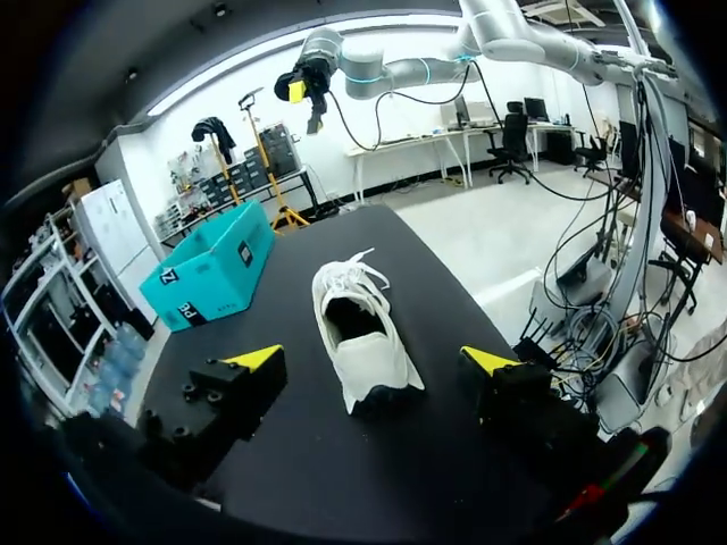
Q: Which is closer to where the photo was taken from, point (x=236, y=333) or point (x=322, y=246)?
[1] point (x=322, y=246) [2] point (x=236, y=333)
A: [2] point (x=236, y=333)
Q: Compare the depth of point (x=445, y=135) and point (x=210, y=118). Which is farther?
[1] point (x=210, y=118) [2] point (x=445, y=135)
A: [2] point (x=445, y=135)
Q: Find the distance between point (x=374, y=156) and the camera.
[1] 1.83 meters [2] 3.04 meters [3] 5.06 meters [4] 1.10 meters
A: [2] 3.04 meters
Q: Could you work out the distance between point (x=210, y=118) and point (x=556, y=370)?
[1] 4.85 meters [2] 3.28 meters
A: [2] 3.28 meters
